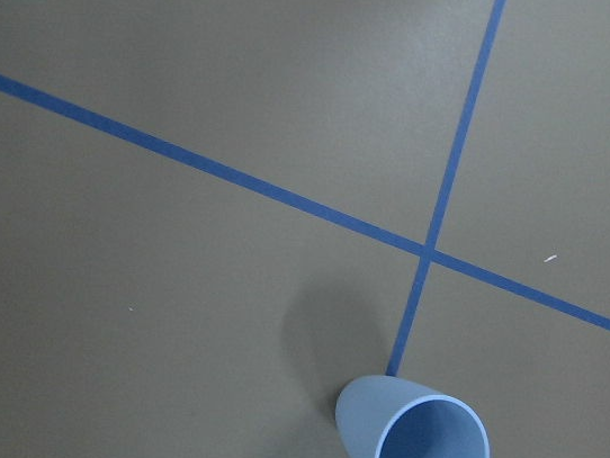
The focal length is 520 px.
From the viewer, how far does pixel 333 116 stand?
0.410m

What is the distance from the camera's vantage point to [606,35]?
0.488 m

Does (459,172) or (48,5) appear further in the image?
(459,172)

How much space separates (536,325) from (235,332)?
10.49 inches

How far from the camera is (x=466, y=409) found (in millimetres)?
316

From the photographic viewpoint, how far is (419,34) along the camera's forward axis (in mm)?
433

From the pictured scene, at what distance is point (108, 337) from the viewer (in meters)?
0.361

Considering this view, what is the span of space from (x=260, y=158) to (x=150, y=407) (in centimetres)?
19.5

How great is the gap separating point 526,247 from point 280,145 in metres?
0.236

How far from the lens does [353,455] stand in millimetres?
344

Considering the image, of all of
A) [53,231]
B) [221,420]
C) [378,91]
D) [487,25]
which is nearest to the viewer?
[53,231]

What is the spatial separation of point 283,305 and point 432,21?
26.5 centimetres

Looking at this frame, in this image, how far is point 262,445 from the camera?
388 millimetres

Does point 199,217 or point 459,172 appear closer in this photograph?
point 199,217

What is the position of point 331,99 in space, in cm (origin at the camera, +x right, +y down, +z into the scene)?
(2.1, -10.1, 41.0)

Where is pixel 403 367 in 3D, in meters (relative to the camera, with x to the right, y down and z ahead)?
(0.080, 0.112, 0.422)

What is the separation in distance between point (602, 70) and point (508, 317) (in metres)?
0.252

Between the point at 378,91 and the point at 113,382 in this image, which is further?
the point at 378,91

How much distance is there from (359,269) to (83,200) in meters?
0.207

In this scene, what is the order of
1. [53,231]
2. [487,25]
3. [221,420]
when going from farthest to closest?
1. [487,25]
2. [221,420]
3. [53,231]

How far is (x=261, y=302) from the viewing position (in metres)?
0.391

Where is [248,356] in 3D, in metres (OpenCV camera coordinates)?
(-0.042, 0.094, 0.387)

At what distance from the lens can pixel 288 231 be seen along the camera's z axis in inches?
15.67
